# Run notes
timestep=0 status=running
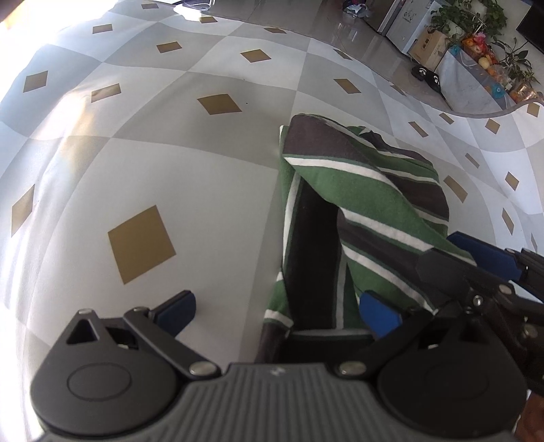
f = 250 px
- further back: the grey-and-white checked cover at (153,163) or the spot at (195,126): the spot at (195,126)
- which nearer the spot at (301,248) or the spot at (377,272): the spot at (377,272)
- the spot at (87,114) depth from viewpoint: 215mm
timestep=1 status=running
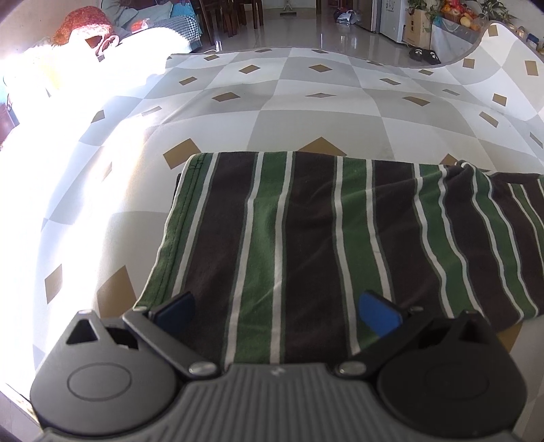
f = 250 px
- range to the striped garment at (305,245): 193mm
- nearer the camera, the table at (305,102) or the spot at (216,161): the spot at (216,161)
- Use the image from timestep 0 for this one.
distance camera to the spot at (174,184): 186mm
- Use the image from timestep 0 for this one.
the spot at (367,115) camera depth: 357mm
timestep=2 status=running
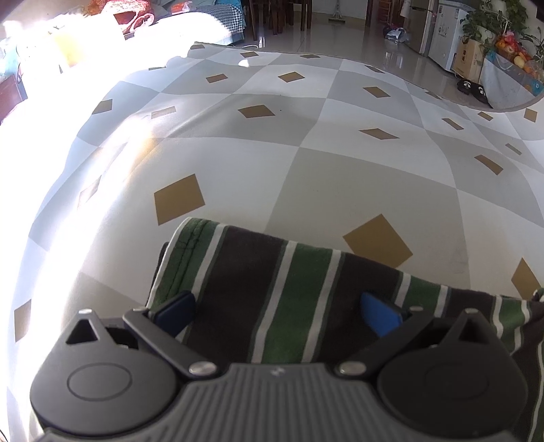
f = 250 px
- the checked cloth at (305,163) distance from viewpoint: 230mm
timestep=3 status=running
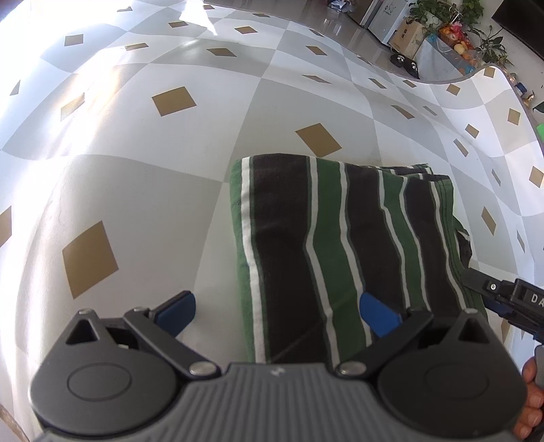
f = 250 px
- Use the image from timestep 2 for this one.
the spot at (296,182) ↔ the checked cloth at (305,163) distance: 28mm
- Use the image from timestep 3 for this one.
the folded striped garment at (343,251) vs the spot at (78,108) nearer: the folded striped garment at (343,251)
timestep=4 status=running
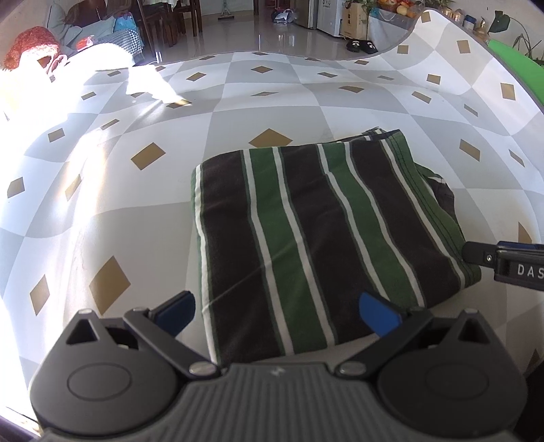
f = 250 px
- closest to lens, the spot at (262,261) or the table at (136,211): the spot at (262,261)
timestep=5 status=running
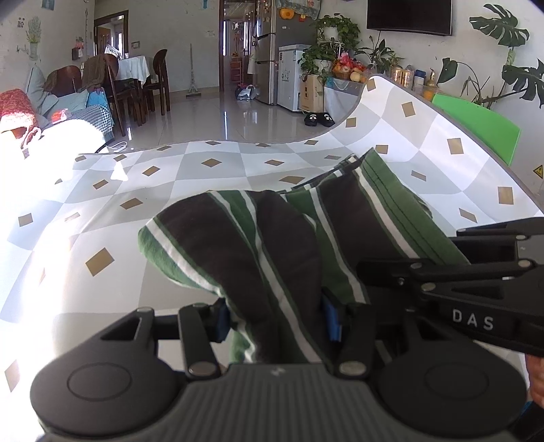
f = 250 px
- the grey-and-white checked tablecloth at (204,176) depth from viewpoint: 576mm
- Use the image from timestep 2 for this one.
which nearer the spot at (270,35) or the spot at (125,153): the spot at (125,153)
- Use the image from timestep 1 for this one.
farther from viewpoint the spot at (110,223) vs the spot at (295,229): the spot at (110,223)
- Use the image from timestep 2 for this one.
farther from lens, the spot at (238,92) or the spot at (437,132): the spot at (238,92)
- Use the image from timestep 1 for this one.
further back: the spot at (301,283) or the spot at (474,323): the spot at (301,283)
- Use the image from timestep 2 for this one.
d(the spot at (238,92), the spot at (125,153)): 237mm
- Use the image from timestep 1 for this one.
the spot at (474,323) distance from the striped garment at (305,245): 136mm
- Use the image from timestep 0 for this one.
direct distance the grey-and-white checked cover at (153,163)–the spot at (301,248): 140mm
